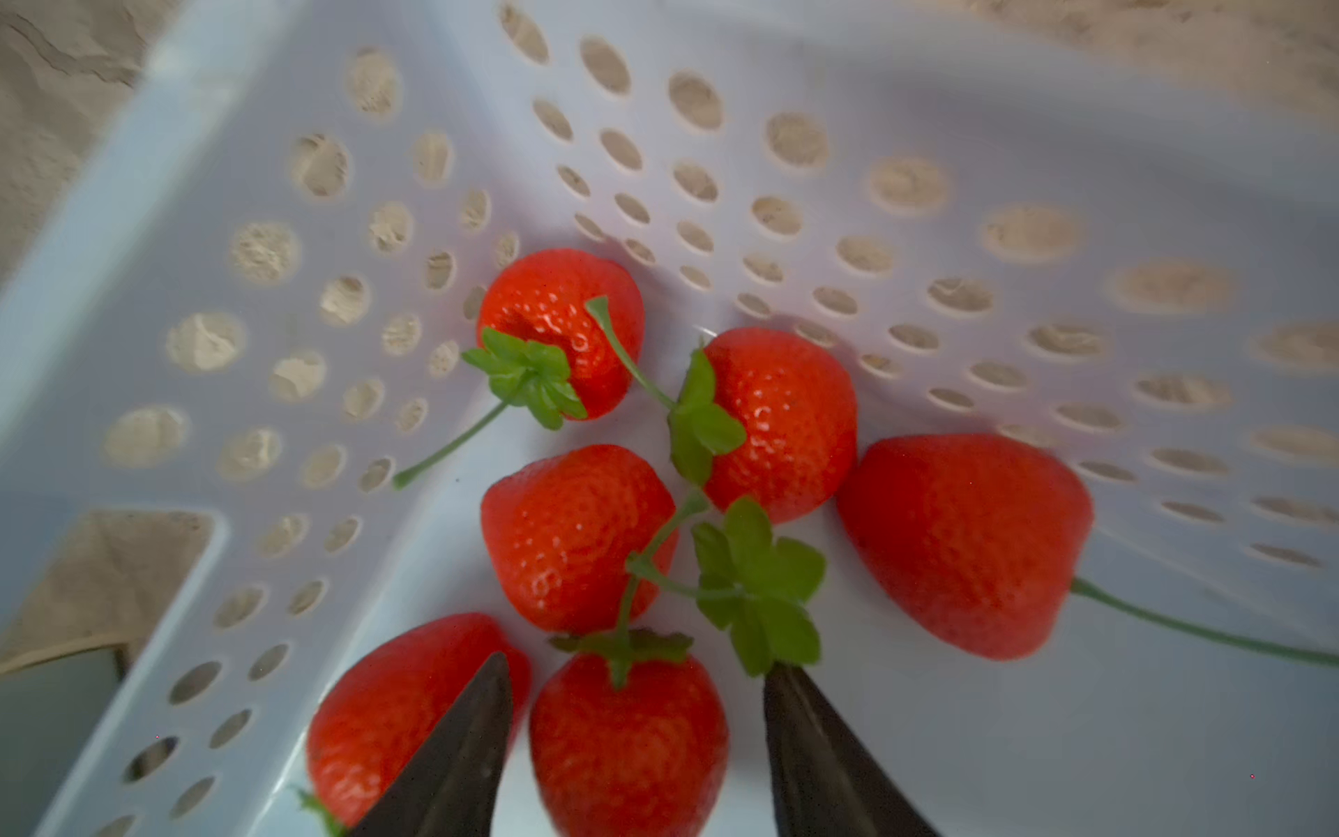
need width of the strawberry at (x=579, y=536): Maybe 36mm.
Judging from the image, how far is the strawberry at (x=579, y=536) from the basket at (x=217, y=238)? I get 67mm.
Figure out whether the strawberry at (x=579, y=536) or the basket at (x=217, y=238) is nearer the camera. The basket is nearer the lens.
